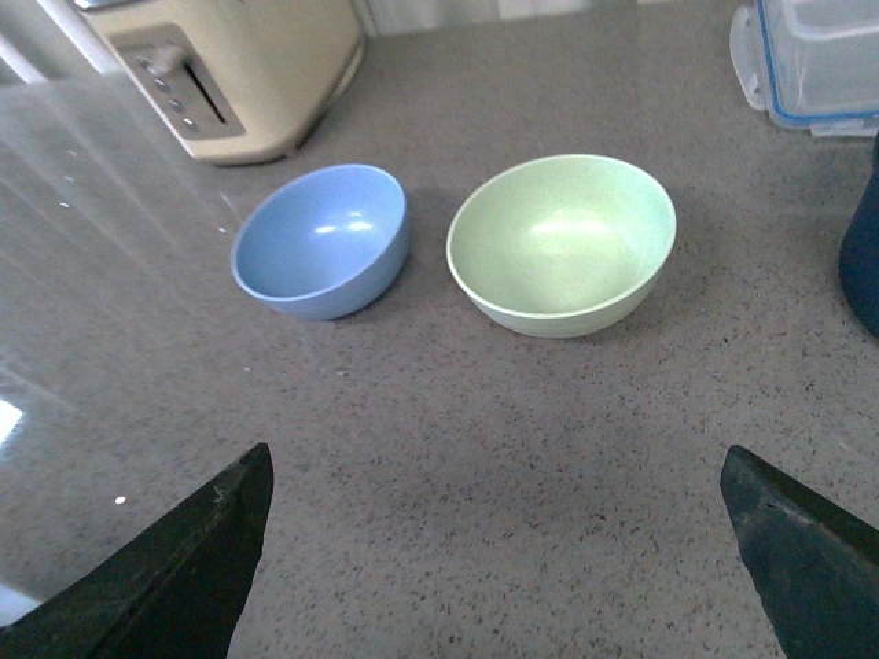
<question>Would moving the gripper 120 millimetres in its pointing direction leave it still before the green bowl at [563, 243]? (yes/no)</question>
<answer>Yes</answer>
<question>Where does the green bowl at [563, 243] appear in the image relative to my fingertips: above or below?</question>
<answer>Above</answer>
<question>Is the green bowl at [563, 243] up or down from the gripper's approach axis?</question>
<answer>down</answer>
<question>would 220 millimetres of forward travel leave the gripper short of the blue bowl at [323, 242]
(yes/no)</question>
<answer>Yes</answer>
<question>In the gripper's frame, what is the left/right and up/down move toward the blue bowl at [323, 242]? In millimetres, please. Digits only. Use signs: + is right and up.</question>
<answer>(-102, -84)</answer>
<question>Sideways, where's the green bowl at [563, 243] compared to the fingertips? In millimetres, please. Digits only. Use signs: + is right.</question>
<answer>75</answer>
